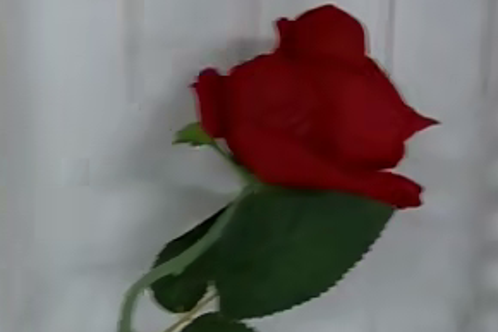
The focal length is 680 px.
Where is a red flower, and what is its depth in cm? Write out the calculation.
Pixel: (320, 107)
Opposite edges: (258, 178), (388, 79)
Apparent size = sqrt((388 - 258)^2 + (178 - 79)^2) = 163 px
Actual size ≈ 5.7 cm
Depth = focal length * actual size / apparent size = 680 * 5.7 / 163 = 23.8 cm
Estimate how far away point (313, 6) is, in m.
0.282
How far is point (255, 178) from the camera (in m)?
0.250
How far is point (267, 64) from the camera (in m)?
0.243
